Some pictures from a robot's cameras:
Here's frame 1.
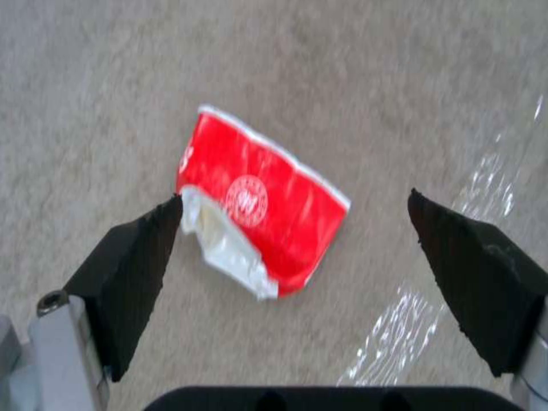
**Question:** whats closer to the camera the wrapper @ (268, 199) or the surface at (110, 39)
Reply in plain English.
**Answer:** Looks like the wrapper @ (268, 199).

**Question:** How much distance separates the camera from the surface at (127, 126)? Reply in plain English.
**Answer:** Maybe 28.7 cm.

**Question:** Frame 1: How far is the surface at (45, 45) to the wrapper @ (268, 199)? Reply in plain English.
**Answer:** 28.1 cm or so.

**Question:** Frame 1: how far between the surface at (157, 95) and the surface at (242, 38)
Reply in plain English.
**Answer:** Roughly 9.9 cm.

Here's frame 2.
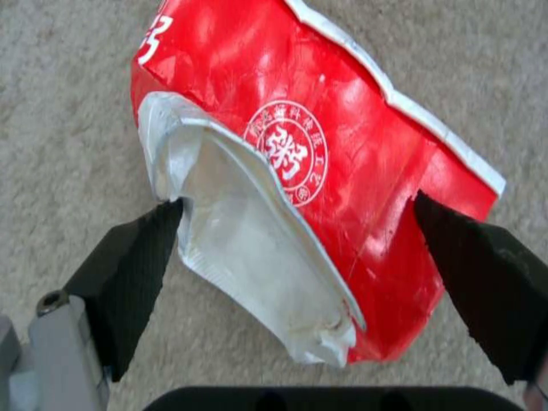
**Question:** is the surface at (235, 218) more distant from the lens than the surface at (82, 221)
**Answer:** No.

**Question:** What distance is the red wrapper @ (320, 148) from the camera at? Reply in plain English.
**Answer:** 11.2 cm from the camera.

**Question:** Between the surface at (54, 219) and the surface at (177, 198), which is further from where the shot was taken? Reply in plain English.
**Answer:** The surface at (54, 219) sits farther back.

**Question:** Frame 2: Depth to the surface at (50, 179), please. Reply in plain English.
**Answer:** Depth: 15.0 cm.

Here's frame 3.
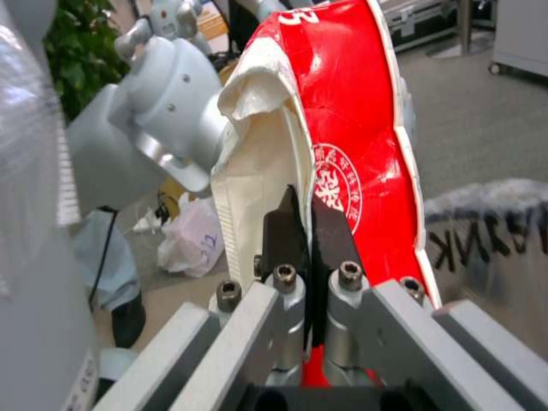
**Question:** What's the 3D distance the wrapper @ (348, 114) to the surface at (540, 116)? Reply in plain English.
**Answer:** It comes to 149.2 cm.

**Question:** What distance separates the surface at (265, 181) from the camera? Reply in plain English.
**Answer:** Looks like 14.8 cm.

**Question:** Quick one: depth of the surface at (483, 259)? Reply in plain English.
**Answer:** It's about 22.7 cm away.

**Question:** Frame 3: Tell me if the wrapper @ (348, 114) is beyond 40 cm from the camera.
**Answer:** No.

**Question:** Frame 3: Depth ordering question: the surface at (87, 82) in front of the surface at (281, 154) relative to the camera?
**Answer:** No.

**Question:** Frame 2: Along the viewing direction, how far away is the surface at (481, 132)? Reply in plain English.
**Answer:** Roughly 12.3 cm from the viewpoint.

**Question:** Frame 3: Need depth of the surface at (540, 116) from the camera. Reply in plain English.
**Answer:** Close to 115.9 cm.

